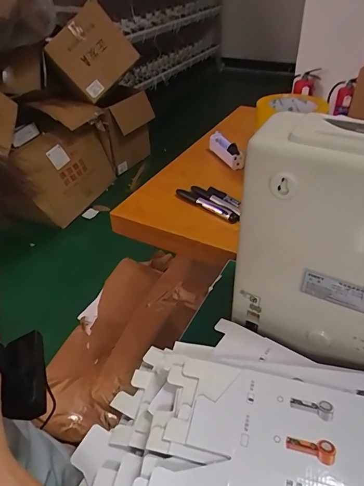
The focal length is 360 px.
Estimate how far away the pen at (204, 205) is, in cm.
61.2
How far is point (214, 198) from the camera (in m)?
0.612
